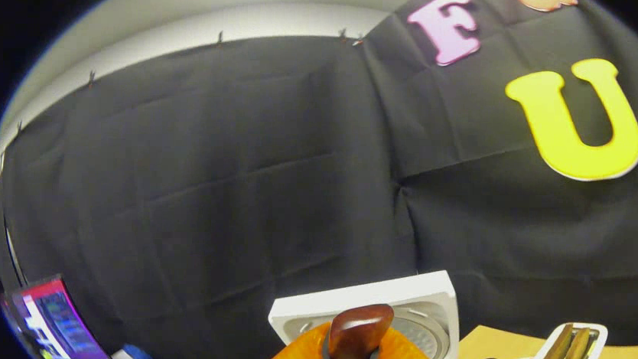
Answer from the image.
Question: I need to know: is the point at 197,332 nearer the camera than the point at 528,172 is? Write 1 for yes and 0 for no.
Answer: 0

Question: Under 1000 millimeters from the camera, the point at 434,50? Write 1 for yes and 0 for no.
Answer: 1

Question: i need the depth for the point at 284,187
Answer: ~792 millimeters

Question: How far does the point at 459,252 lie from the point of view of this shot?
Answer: ~577 millimeters

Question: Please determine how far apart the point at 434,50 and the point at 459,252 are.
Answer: ~684 millimeters

